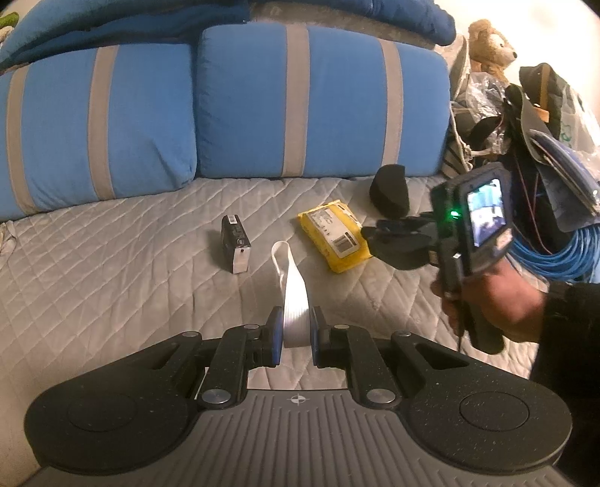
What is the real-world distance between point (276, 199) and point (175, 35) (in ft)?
1.30

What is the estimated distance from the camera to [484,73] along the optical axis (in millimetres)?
543

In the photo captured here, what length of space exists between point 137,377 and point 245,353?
3.5 cm

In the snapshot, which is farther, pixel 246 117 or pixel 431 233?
pixel 246 117

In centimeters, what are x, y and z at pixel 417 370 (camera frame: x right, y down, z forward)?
(3.3, 3.4, 6.8)

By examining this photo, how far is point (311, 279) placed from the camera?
1.268ft

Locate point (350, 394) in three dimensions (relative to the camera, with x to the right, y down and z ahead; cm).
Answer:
(1.3, 3.6, 6.2)

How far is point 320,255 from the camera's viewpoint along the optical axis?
42.2 cm

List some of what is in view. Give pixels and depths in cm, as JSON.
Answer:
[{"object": "white strip", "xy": [290, 284], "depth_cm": 15.9}]

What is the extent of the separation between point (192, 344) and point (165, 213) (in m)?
0.43

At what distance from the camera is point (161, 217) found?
44.3 cm

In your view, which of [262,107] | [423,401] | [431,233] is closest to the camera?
[423,401]

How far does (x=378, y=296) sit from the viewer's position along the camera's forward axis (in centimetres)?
37.0

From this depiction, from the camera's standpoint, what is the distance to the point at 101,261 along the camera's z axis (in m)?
0.36

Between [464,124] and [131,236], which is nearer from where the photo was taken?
[131,236]

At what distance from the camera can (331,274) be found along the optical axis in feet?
1.30

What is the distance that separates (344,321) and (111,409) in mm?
311

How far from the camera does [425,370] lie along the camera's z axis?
2.61 inches
